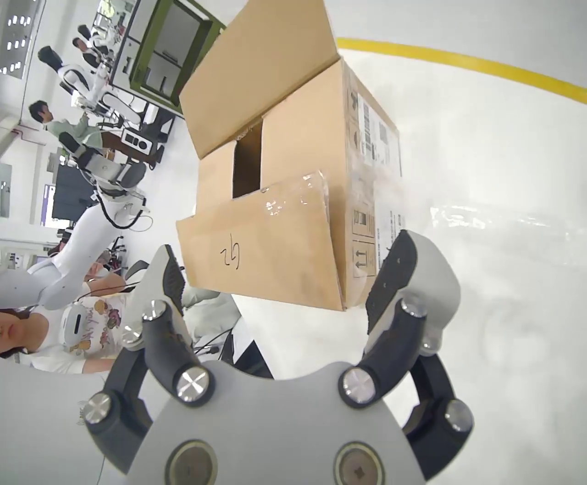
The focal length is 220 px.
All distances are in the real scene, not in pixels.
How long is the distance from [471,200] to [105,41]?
187.44 inches

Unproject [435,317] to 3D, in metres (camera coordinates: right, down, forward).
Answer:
(0.053, 0.030, 0.073)

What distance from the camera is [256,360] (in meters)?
0.80

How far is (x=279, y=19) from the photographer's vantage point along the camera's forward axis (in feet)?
0.77

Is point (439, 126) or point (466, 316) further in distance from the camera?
point (439, 126)

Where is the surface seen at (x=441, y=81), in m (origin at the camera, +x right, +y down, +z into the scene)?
(0.216, -0.209, 0.280)

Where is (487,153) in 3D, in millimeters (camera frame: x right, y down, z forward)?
(240, -94, 239)

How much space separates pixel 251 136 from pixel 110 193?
375 mm

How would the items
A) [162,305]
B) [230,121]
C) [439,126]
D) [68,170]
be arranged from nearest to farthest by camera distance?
[162,305]
[439,126]
[230,121]
[68,170]

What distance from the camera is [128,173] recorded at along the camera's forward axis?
40.2 centimetres

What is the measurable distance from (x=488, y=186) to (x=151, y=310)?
1.105 ft

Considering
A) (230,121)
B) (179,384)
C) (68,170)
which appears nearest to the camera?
(179,384)

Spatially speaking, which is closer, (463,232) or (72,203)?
(463,232)

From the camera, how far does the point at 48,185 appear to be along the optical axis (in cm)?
431.0

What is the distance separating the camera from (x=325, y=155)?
205 mm

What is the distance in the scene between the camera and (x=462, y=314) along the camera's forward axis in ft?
0.79

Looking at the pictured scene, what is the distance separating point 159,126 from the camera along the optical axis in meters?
2.77

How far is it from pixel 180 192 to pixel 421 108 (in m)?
2.53

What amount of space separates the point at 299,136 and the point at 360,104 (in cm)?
7.1

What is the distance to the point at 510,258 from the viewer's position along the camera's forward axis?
0.708 ft

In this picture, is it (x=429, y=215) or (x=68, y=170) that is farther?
(x=68, y=170)

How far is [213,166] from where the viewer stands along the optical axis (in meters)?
0.36

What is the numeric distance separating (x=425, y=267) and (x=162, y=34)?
6.669ft
